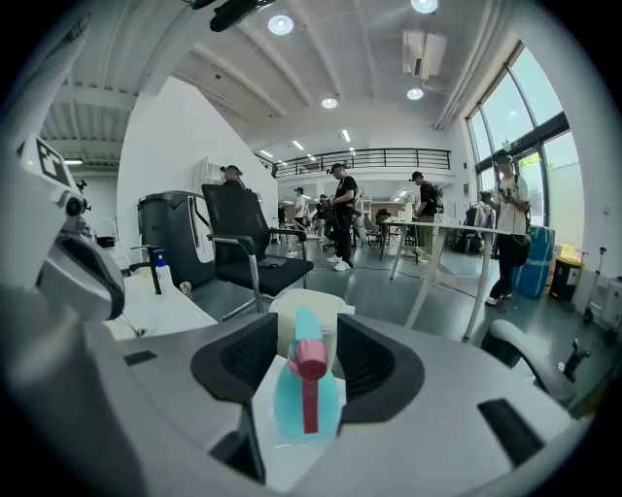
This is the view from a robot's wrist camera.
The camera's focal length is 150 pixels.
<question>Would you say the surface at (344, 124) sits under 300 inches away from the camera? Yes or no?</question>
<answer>Yes.</answer>
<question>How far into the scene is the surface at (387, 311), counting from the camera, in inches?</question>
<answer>42.9 inches.</answer>
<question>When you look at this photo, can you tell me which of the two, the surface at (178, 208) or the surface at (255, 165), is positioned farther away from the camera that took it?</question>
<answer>The surface at (255, 165).</answer>
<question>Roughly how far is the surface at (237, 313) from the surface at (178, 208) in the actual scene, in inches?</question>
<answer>45.7 inches.</answer>
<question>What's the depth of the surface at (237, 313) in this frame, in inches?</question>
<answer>41.1 inches.</answer>
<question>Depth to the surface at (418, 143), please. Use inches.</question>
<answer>159.3 inches.</answer>
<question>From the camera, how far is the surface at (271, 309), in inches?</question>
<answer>19.9 inches.</answer>
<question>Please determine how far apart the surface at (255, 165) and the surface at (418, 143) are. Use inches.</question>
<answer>227.2 inches.</answer>
